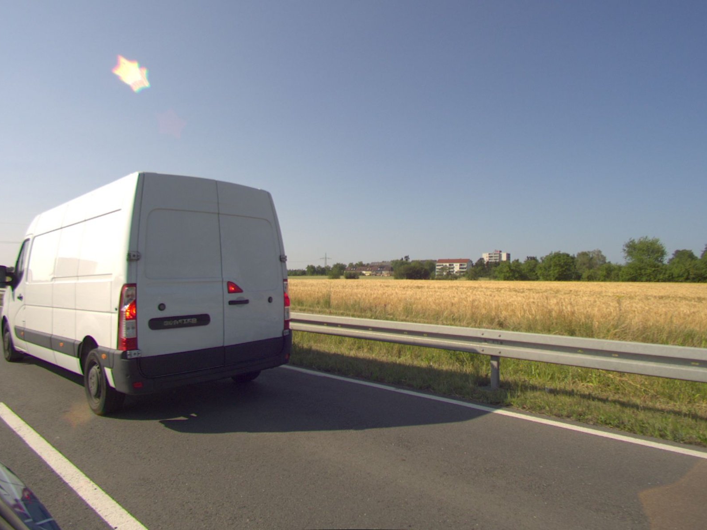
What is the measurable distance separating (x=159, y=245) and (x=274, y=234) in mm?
972

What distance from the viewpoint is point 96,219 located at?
4.78 meters

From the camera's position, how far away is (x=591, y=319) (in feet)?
39.1

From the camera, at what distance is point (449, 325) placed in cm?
572

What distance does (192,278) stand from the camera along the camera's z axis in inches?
121

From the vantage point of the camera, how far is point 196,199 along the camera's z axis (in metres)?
3.23

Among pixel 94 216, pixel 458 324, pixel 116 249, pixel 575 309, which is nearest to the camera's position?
pixel 116 249

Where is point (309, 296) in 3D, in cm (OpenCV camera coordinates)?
(-38, 26, 378)

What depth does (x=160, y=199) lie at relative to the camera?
3.76 meters

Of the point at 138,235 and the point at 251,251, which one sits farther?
the point at 138,235

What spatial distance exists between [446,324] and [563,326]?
7749 mm

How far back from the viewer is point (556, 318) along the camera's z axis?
12.7 m

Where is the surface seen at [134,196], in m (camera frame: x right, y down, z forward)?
(-2.05, -0.62, 4.14)

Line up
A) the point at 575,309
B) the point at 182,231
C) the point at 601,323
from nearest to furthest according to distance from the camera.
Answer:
the point at 182,231 → the point at 601,323 → the point at 575,309

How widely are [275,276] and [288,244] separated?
0.94ft

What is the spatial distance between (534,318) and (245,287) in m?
11.4

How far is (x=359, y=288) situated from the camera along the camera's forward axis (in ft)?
14.4

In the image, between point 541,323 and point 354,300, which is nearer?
point 354,300

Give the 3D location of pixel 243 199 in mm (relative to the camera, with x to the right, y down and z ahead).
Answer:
(-858, -496, 3431)

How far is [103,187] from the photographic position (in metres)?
4.95

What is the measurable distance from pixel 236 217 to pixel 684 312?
564 inches

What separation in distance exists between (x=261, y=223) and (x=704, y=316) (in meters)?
13.7

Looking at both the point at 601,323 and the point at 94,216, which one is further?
the point at 601,323
